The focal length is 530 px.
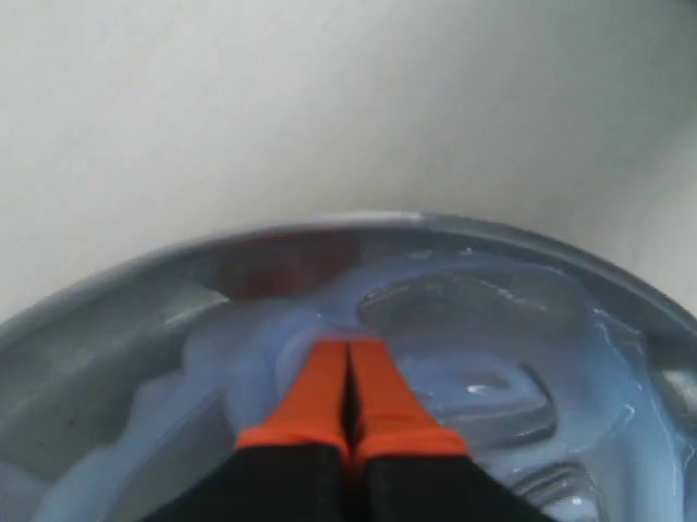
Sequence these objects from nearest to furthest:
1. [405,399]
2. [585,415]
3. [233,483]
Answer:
1. [233,483]
2. [405,399]
3. [585,415]

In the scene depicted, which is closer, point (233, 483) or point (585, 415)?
point (233, 483)

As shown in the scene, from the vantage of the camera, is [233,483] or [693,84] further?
[693,84]

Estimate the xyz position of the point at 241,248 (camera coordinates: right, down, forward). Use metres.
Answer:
(-0.023, 0.003, 0.118)

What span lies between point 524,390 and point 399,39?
0.090 m

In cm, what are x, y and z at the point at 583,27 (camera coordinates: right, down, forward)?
(5.9, -5.2, 13.5)

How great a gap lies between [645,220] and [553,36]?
54mm

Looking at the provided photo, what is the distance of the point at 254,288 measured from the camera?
119 mm

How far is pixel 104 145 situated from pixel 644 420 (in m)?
0.145

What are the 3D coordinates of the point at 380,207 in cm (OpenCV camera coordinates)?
(0.8, -0.7, 12.7)

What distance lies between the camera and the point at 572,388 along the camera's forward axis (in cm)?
13.5

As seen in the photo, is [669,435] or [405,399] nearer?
[405,399]

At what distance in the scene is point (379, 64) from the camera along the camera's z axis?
0.125 m

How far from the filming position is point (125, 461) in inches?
4.52

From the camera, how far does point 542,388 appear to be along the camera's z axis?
0.438ft

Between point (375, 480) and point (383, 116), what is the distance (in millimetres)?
83

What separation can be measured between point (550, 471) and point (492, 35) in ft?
0.354

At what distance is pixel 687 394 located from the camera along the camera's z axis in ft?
0.447

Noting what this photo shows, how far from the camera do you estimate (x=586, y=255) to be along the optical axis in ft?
0.449

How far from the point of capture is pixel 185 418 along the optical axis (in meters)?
0.116

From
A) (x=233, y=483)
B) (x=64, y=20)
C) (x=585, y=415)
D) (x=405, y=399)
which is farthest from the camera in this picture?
(x=585, y=415)

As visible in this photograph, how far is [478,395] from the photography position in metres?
0.130

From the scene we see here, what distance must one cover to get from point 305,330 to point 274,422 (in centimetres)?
4.0
